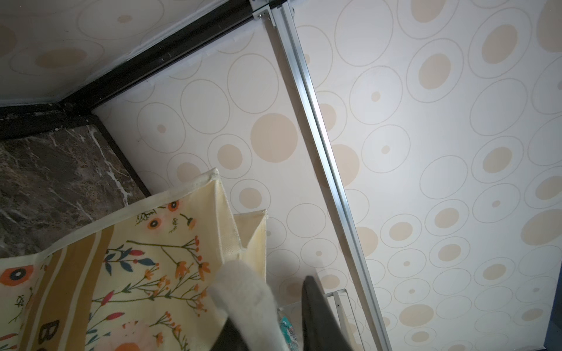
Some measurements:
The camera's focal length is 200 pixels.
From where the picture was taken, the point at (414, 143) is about 43.3 cm away.
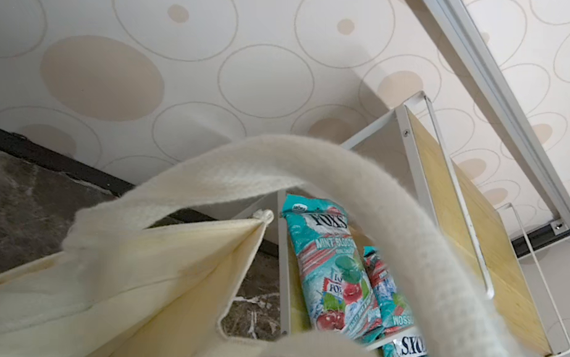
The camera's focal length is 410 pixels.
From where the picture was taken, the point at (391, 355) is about 48.5 cm away.
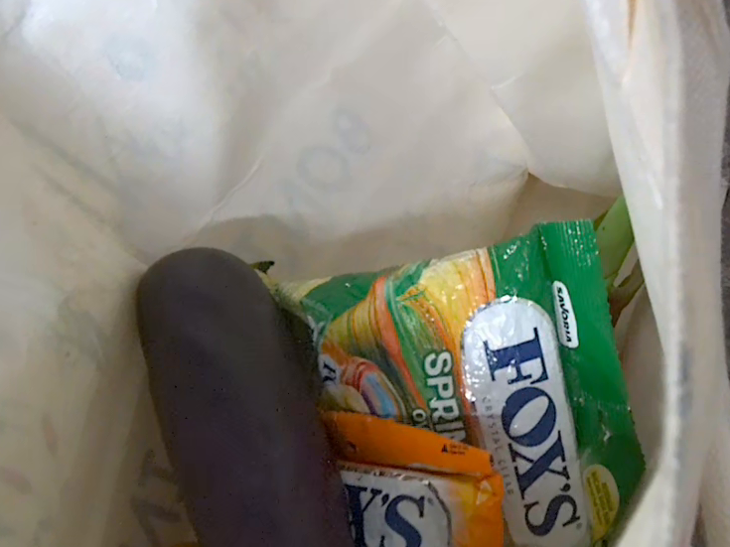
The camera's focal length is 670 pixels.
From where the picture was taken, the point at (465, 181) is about 27.4 cm away.
